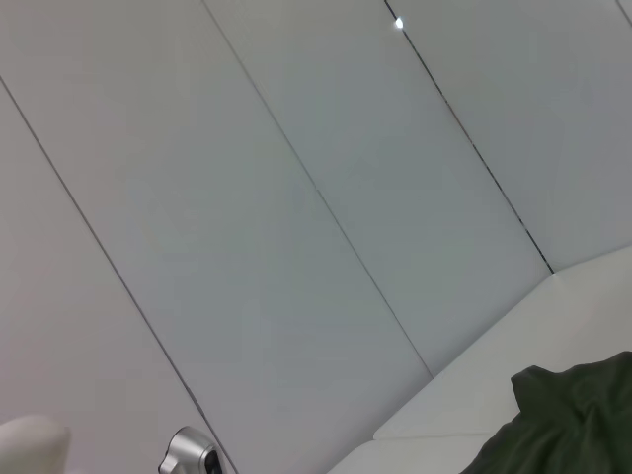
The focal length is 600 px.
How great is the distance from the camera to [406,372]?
1.08m

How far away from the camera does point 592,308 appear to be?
929mm

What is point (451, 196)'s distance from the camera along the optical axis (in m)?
1.22

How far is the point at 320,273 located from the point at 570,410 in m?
0.52

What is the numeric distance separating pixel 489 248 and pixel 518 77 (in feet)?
1.11

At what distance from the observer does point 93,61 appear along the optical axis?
0.96 m

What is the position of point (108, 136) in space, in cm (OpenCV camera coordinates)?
(-33.3, -16.1, 94.4)

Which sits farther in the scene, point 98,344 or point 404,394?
point 404,394

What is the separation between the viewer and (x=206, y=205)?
0.99 metres

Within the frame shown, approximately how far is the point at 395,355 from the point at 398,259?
0.591ft

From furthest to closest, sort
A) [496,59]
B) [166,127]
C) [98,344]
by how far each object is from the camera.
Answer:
1. [496,59]
2. [166,127]
3. [98,344]

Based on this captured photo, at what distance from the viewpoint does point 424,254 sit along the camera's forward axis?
1.16 meters

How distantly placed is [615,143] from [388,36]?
0.48 meters

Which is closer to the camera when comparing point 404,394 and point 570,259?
point 404,394

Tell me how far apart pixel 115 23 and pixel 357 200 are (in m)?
0.51

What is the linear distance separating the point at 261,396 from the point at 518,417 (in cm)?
41.5

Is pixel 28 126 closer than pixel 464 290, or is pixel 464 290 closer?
pixel 28 126

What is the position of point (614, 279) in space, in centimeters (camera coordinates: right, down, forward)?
(48.6, 6.7, 100.0)

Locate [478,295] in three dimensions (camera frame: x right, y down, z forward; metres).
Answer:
(0.313, 0.112, 1.193)

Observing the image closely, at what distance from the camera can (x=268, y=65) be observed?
110.0 centimetres

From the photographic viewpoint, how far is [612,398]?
60.7cm

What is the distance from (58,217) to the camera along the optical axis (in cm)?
88.1

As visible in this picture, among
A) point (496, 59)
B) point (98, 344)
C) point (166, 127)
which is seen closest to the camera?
point (98, 344)
